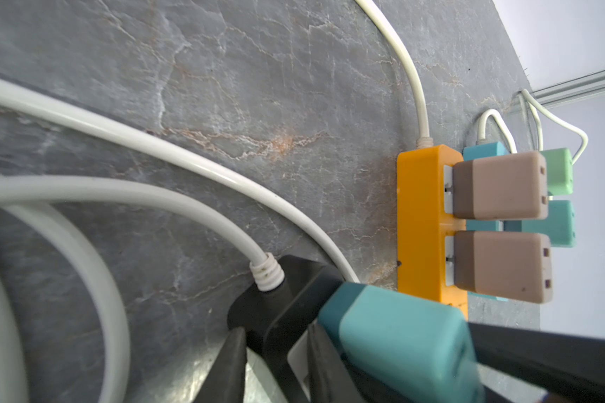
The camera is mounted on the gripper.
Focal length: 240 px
Q: Which one, the black power strip at x=294, y=287 or the teal plug at x=401, y=346, is not the leftmost of the two?
A) the teal plug
B) the black power strip
A: A)
Q: From the camera's viewpoint, would 'go right of the teal plug at x=401, y=346' be a good hint for finding the black power strip at x=294, y=287?
A) yes
B) no
A: B)
